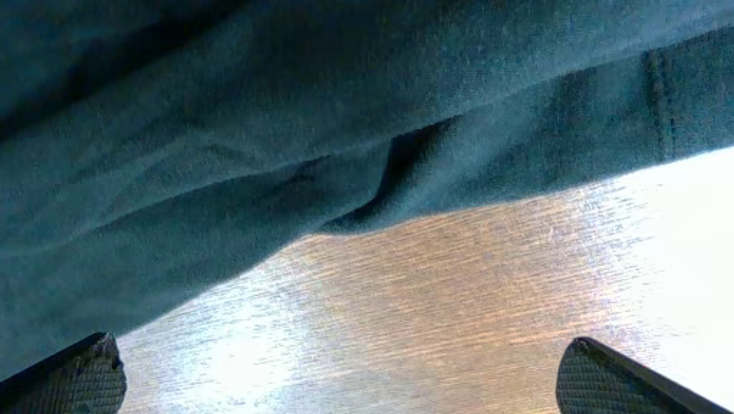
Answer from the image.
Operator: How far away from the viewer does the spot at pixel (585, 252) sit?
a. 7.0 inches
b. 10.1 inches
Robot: a
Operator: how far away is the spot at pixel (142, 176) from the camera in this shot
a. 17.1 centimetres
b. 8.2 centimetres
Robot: a
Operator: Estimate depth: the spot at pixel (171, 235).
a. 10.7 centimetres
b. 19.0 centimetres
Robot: b
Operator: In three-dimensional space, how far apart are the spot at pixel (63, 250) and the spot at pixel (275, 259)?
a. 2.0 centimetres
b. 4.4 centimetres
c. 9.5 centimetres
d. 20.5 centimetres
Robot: c
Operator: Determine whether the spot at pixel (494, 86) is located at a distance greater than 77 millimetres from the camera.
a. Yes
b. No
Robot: a
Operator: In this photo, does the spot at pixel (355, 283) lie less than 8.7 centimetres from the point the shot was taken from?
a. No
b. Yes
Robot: a
